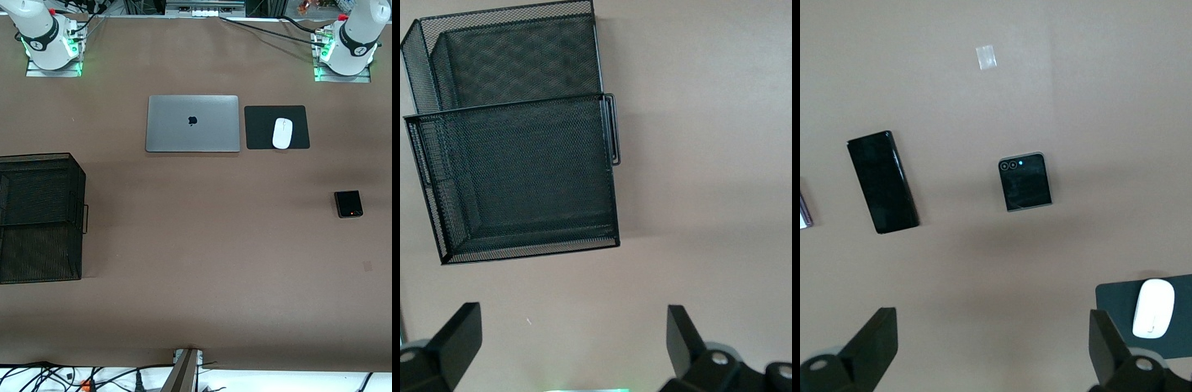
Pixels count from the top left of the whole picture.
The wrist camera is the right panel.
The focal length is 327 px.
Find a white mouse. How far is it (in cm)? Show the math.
Position in the image: (1153, 309)
Edges: (1136, 305), (1172, 312)
Size in pixels = sqrt((1172 - 1136)**2 + (312 - 305)**2) = 37 px
Real size ~ 6.0 cm
Distance from the camera = focal length * real size / size in pixels = 327 * 6.0 / 37 = 53.0 cm
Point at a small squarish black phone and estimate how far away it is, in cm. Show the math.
Position in the image: (1024, 183)
Edges: (1019, 156), (1029, 208)
Size in pixels = sqrt((1029 - 1019)**2 + (208 - 156)**2) = 53 px
Real size ~ 8.3 cm
Distance from the camera = focal length * real size / size in pixels = 327 * 8.3 / 53 = 51.2 cm
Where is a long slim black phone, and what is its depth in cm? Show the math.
Position in the image: (882, 181)
Edges: (868, 135), (899, 230)
Size in pixels = sqrt((899 - 868)**2 + (230 - 135)**2) = 100 px
Real size ~ 15.6 cm
Distance from the camera = focal length * real size / size in pixels = 327 * 15.6 / 100 = 51.0 cm
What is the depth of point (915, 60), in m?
0.47
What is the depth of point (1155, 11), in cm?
44.4
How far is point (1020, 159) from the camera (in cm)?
49.6
